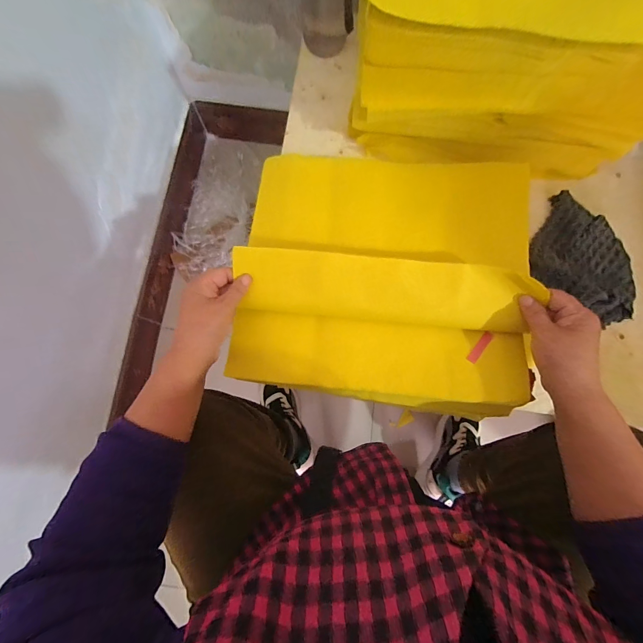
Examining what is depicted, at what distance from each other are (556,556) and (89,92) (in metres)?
0.968

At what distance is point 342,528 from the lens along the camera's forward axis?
243 millimetres

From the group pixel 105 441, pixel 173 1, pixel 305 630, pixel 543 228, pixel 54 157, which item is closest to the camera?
pixel 305 630

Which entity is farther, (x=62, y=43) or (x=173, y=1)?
(x=173, y=1)

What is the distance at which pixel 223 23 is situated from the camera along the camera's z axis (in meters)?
0.682

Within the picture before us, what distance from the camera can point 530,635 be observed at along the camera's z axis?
0.593 ft

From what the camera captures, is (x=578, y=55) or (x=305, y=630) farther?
(x=578, y=55)

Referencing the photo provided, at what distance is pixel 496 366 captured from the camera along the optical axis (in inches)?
14.68

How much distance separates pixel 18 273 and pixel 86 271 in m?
0.122

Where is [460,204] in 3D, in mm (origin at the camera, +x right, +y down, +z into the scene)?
(186, -157, 420)

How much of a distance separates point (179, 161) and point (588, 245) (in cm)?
92.7

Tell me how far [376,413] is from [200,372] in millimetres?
590

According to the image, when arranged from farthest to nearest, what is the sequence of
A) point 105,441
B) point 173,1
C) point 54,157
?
point 173,1 > point 54,157 > point 105,441

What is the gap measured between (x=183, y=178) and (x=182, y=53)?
10.90 inches

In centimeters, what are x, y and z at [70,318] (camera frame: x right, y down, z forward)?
(-46.0, -0.6, 57.7)

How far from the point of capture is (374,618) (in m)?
0.182

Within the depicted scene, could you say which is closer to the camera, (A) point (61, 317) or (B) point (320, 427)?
(A) point (61, 317)

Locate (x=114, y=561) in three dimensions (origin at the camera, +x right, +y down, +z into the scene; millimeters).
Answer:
(-159, 185, 242)

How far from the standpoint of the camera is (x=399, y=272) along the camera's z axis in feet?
1.189

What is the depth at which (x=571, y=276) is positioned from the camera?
424mm

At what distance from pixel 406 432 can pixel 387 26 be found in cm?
77.4

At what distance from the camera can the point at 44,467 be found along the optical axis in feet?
1.754

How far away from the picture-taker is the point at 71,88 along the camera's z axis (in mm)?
525
